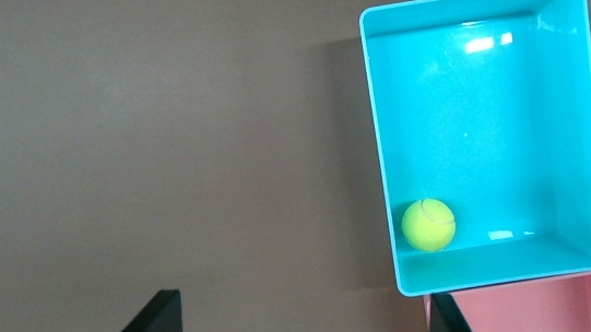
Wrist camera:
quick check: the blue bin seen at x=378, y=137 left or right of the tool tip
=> Right
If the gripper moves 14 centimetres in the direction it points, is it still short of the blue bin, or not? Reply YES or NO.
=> YES
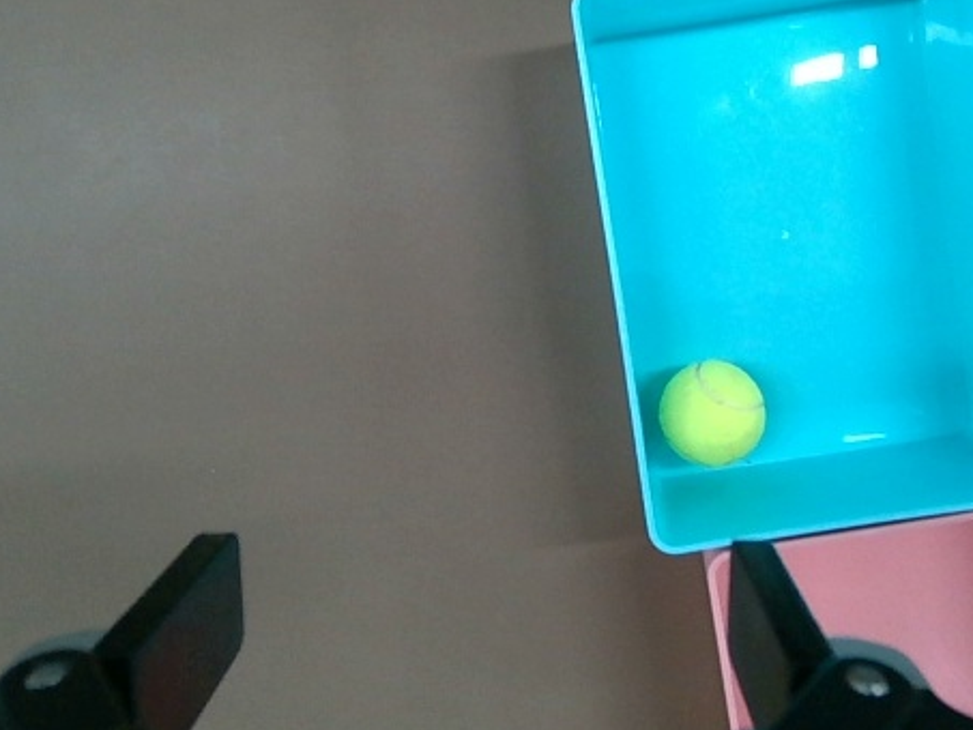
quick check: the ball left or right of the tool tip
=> Right
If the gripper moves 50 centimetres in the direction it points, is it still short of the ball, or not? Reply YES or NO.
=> NO
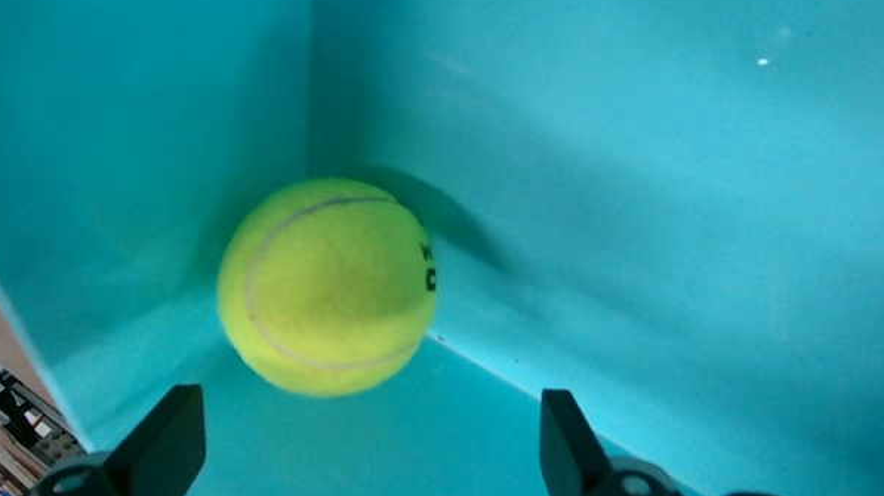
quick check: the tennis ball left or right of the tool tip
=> Left
